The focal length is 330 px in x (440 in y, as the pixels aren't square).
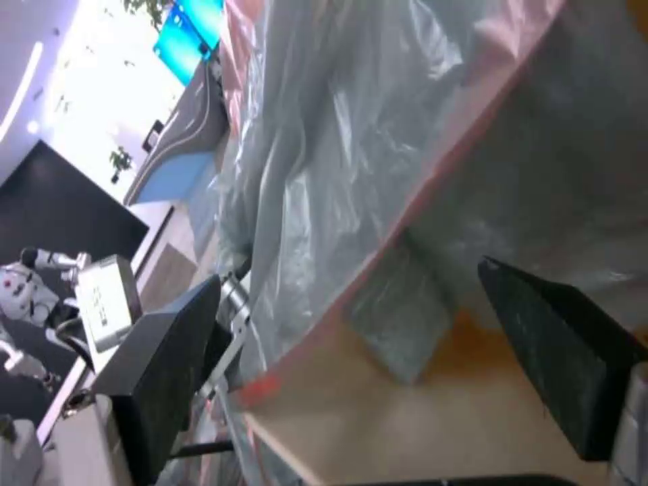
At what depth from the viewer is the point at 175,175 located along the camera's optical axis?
577.0cm

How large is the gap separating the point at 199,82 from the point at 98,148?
1.93 meters

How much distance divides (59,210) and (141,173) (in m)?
1.33

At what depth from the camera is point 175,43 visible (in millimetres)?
5757

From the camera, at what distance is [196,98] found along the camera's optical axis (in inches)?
222.60

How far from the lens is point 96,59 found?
5.32m

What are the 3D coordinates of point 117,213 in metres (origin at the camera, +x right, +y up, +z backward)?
(-3.616, 0.406, -5.699)

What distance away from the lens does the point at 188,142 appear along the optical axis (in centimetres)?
563.4

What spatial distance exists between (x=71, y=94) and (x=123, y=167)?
111.8cm

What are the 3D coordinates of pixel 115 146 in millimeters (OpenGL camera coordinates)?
(-3595, 1267, -5623)

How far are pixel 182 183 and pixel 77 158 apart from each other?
170.5 centimetres

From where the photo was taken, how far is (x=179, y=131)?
565.0 centimetres

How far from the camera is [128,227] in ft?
18.92

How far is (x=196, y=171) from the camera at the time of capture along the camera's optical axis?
584.0 cm

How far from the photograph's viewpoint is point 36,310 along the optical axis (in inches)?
92.16

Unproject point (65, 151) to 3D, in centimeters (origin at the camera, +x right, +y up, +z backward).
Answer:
(-432.5, 116.7, -542.6)
